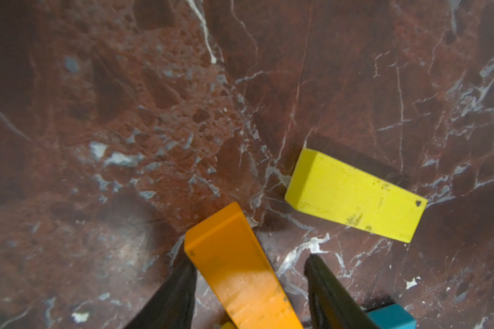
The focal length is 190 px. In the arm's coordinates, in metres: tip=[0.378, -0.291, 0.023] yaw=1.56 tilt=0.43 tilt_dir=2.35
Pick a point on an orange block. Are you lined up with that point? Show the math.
Orange block: at (240, 270)
Where the gripper would land: (251, 265)
Gap right in the image ≈ -0.008 m
Gap up in the image ≈ 0.004 m
Image right, in the arm's axes = (cos(yaw), sin(yaw)) = (cos(1.56), sin(1.56)) = (0.011, 1.000)
Image up, in the arm's axes = (-sin(yaw), cos(yaw)) = (-1.000, 0.011)
Move = gap right × image right + gap up × image up = -0.008 × (0.011, 1.000) + 0.004 × (-1.000, 0.011) = (-0.004, -0.008) m
Goal = tip + move = (0.378, -0.291) + (-0.004, -0.008) = (0.374, -0.299) m
Distance to move = √((-0.004)² + (-0.008)²) = 0.009 m
Lined up (within 0.02 m)? 0.009 < 0.02, so yes
